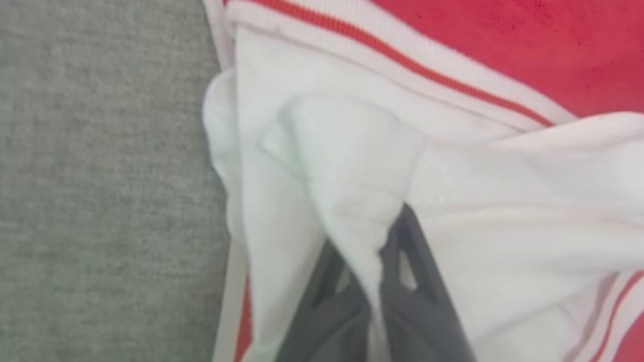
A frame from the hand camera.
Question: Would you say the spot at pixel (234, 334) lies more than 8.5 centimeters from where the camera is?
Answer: yes

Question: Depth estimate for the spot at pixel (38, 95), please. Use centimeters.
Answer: around 13.2 centimeters

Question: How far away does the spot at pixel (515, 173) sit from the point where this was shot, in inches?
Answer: around 5.7 inches

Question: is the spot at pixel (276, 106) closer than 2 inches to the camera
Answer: no

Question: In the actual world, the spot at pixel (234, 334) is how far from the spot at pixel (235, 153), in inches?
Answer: around 1.6 inches

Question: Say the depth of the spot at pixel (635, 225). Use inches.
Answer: around 5.9 inches

